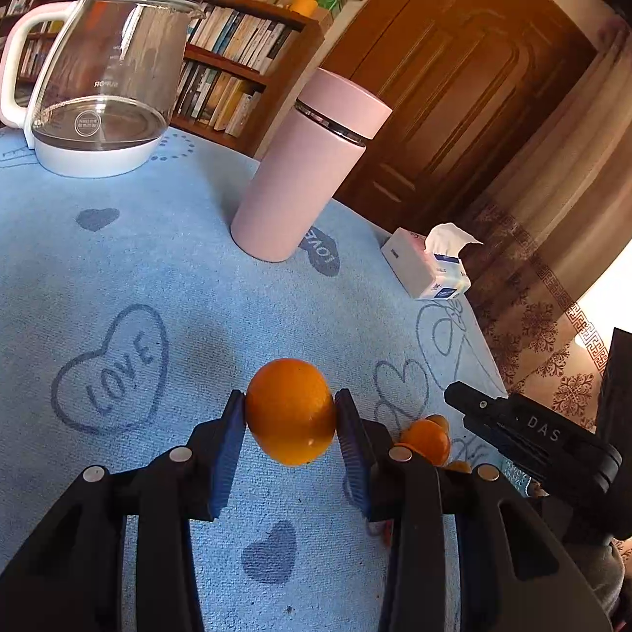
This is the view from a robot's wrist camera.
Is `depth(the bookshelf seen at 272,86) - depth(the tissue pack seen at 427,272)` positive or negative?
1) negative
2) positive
2)
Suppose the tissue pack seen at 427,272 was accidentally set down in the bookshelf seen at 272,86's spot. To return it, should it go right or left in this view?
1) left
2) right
2)
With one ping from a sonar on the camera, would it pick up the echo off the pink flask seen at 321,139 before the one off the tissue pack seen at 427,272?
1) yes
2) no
1)
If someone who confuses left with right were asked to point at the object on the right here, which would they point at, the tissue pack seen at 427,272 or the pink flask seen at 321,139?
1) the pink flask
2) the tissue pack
1)
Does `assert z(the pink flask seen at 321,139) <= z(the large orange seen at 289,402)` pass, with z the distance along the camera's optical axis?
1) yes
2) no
2)
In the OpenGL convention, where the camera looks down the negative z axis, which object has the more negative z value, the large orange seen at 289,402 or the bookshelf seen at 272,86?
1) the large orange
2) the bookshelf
2)
